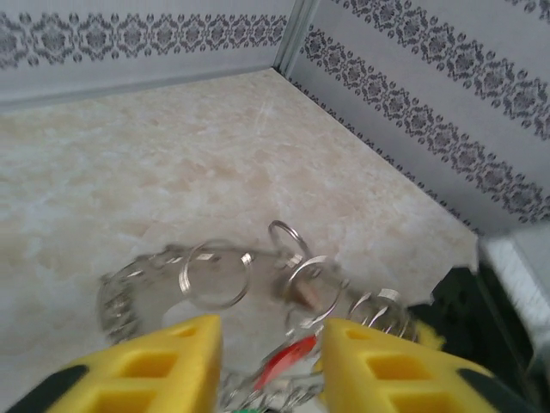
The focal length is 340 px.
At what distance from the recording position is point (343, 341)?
77 millimetres

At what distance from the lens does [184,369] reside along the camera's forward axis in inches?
2.56

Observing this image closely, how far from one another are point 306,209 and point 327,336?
428 millimetres

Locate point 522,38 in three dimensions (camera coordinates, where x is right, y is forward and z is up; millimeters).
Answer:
(406, 538, 274)

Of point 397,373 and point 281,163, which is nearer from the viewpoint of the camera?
point 397,373

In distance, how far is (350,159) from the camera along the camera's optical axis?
2.127ft

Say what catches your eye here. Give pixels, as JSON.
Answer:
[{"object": "blurred rings", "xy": [215, 271]}, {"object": "red key", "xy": [288, 361]}]

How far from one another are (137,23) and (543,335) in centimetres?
62.0

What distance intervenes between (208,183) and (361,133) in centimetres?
45.2

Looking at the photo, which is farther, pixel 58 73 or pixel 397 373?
pixel 58 73

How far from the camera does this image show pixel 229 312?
36.4 cm

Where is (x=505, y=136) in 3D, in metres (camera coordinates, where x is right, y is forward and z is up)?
(0.424, 0.600, 0.131)

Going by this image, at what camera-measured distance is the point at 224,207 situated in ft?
1.520

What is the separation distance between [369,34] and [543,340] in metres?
0.721

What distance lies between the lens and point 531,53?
1.761ft

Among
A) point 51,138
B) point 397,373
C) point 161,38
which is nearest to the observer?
point 397,373

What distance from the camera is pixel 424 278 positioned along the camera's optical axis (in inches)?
19.73

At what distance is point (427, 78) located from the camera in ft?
2.146
